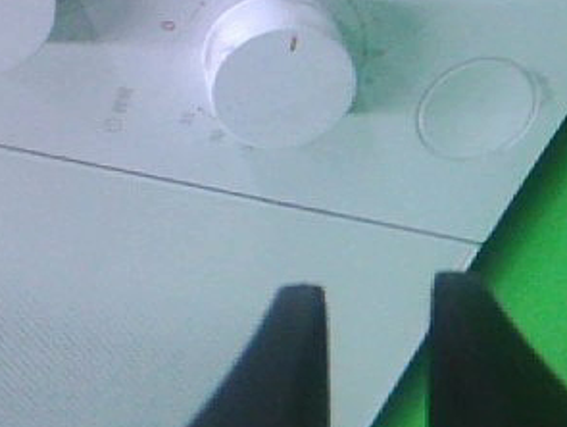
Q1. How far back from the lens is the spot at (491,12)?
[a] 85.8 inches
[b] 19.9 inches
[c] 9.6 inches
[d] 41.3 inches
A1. [c] 9.6 inches

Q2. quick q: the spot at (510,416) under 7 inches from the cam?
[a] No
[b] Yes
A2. [b] Yes

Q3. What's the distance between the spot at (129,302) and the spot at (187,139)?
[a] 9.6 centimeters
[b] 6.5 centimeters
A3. [b] 6.5 centimeters

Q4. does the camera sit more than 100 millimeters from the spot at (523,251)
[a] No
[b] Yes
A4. [b] Yes

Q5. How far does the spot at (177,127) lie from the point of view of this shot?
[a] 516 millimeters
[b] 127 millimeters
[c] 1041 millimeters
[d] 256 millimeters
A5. [d] 256 millimeters

